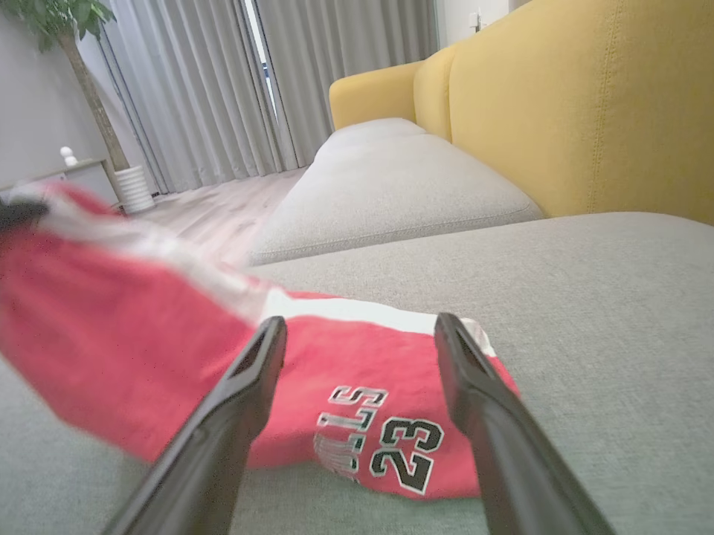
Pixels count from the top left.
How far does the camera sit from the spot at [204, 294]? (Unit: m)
0.221 m

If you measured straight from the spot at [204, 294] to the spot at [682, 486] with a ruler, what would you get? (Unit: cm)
26.4 cm

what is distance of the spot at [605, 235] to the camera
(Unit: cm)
39.0 cm

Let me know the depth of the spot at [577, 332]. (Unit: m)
0.251 m

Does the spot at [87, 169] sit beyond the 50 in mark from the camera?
Yes

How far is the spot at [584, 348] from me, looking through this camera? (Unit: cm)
23.7 cm

